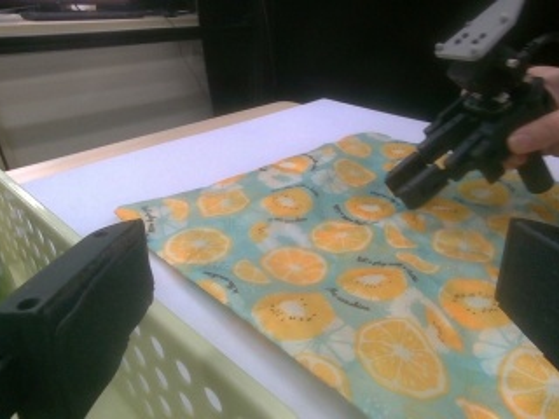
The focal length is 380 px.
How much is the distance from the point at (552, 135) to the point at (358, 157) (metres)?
About 0.209 metres.
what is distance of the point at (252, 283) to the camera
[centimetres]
About 25.9 centimetres.
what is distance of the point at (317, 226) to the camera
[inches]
About 12.8 inches.
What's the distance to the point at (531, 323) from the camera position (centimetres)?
About 8.3 centimetres.
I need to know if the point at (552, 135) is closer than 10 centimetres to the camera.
No.
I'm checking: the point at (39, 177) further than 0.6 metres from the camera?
No.
